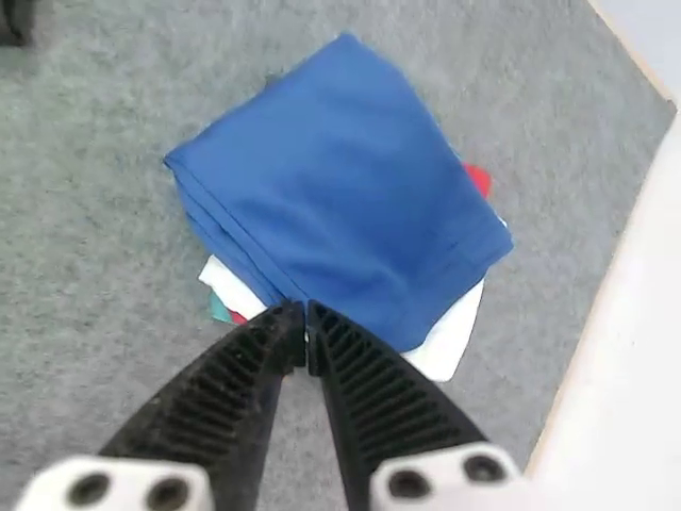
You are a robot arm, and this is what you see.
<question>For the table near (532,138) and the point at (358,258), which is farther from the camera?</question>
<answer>The table near (532,138)</answer>
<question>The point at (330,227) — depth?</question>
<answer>250 mm</answer>
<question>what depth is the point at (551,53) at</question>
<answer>395 mm</answer>
